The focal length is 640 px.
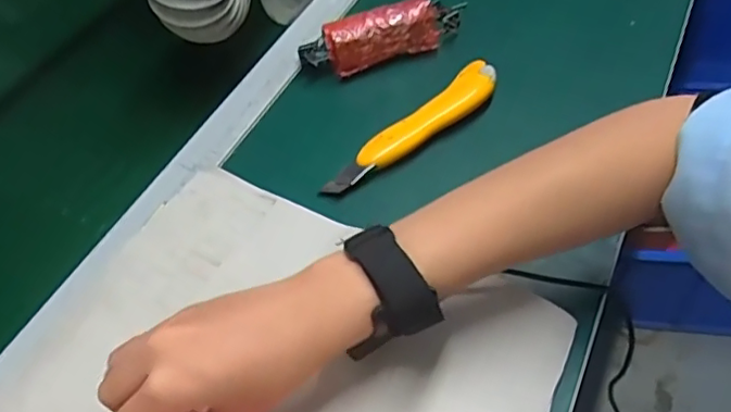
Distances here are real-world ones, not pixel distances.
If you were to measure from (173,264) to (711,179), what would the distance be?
1.089 ft

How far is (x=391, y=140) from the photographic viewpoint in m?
0.487

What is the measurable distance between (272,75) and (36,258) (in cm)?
27.0

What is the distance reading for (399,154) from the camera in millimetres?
491

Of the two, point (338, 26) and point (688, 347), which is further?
point (688, 347)

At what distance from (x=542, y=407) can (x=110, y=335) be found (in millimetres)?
271

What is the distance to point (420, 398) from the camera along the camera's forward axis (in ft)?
1.189

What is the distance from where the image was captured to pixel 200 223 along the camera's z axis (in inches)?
18.35

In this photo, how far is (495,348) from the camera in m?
0.379

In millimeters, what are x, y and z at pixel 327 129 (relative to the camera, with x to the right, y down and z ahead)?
(-32, -63, 525)

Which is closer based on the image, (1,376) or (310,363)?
(310,363)

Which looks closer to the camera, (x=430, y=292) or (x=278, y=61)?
(x=430, y=292)

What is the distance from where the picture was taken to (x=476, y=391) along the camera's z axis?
36.7 centimetres

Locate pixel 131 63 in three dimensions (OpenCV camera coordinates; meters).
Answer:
(-0.224, -0.137, 0.604)

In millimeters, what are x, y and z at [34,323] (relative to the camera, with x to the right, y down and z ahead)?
(-221, 78, 416)

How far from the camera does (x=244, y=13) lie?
1.753 feet

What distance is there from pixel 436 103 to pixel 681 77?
4.829ft

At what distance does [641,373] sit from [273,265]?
93.1 centimetres

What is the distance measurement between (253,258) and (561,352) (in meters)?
0.212

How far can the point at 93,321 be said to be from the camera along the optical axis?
1.357ft

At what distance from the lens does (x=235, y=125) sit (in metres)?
0.535

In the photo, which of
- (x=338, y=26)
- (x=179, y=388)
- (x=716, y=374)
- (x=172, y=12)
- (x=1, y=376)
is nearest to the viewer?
(x=179, y=388)

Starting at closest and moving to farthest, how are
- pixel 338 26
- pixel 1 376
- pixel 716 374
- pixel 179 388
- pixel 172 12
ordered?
pixel 179 388 → pixel 1 376 → pixel 172 12 → pixel 338 26 → pixel 716 374
